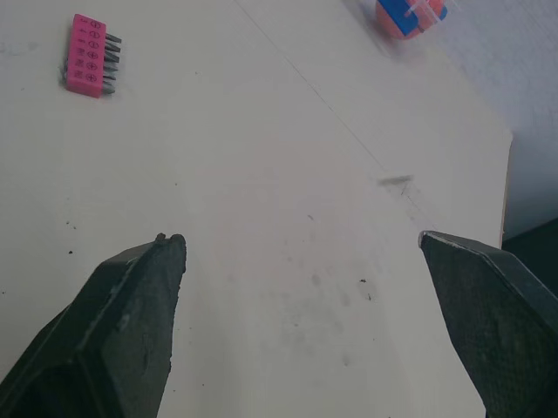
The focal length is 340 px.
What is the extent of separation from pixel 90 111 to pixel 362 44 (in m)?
0.321

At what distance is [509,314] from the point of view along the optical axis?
0.063 meters

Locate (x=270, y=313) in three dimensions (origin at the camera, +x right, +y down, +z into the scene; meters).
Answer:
(-0.005, 0.052, 0.173)

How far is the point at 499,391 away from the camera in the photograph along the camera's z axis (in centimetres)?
6.7

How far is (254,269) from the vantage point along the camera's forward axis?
179 mm

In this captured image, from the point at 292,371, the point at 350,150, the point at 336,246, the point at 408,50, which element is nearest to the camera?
the point at 292,371

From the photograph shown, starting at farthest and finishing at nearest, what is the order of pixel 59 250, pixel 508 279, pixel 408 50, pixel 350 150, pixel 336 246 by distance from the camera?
pixel 408 50, pixel 350 150, pixel 336 246, pixel 59 250, pixel 508 279

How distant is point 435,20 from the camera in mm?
448

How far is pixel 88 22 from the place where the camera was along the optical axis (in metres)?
0.181

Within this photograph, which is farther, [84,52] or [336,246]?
[336,246]

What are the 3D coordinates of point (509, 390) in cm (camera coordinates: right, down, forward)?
(4.3, 3.4, 6.4)

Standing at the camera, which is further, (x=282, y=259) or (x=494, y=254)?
(x=282, y=259)

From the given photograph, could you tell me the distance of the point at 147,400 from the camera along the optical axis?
0.068m

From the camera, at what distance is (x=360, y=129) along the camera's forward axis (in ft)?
0.990

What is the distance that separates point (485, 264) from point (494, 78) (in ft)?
2.177

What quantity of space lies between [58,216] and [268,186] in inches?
4.39

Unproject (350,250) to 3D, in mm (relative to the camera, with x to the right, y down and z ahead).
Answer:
(46, 25, 226)

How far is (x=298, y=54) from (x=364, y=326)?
23.3 cm

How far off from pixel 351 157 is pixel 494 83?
48.9cm

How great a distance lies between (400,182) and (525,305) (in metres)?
0.250

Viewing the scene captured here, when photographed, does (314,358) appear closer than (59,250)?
No

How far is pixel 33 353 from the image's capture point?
5.7cm

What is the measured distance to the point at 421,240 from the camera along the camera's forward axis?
10.1cm
